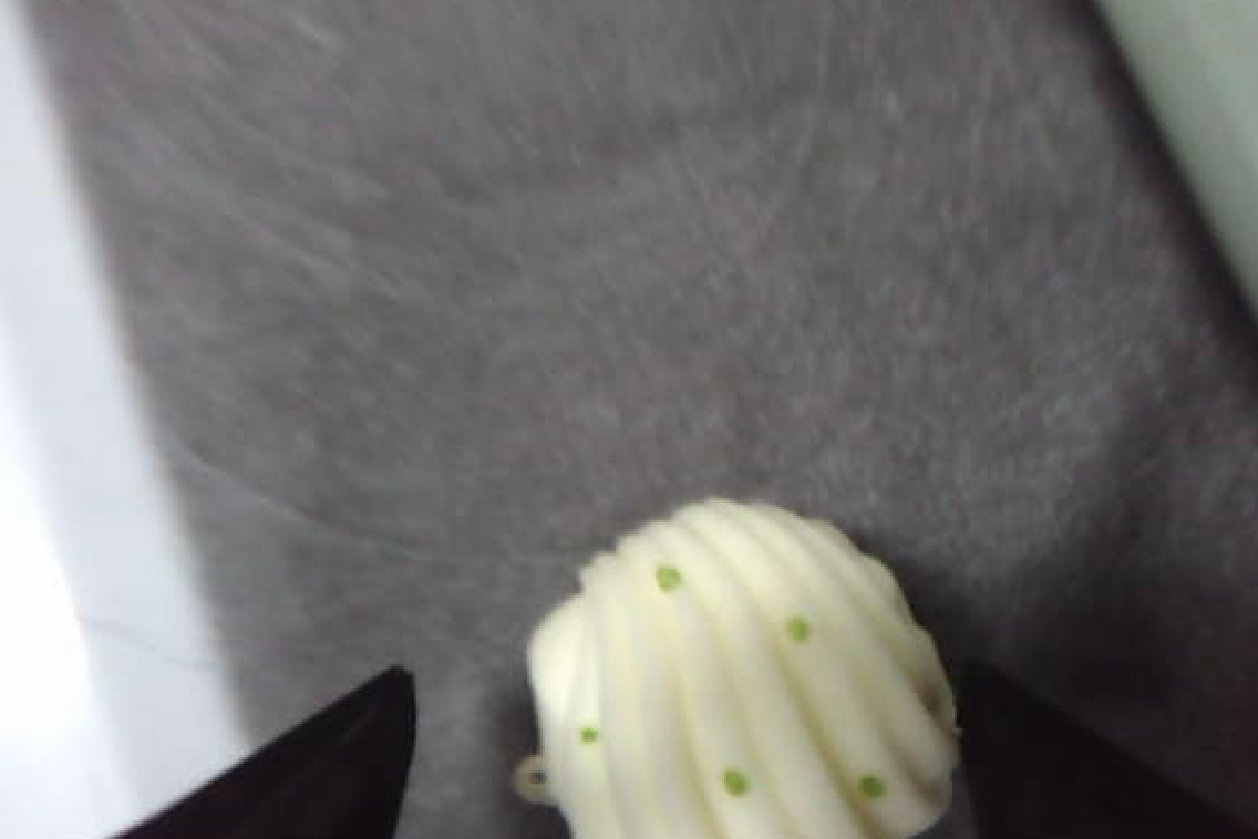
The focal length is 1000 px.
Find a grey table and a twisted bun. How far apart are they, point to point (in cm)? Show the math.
Grey table: at (627, 264), depth: about 15.6 cm
Twisted bun: at (736, 762), depth: about 10.8 cm
Gap across the image: about 6.5 cm
Depth gap = 15.6 - 10.8 = 4.8 cm
Straight-line distance = sqrt(gap across the image^2 + depth gap^2) = sqrt(6.5^2 + 4.8^2) = 8.1 cm
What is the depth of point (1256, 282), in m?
0.129
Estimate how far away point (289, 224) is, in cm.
15.5
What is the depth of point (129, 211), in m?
0.155
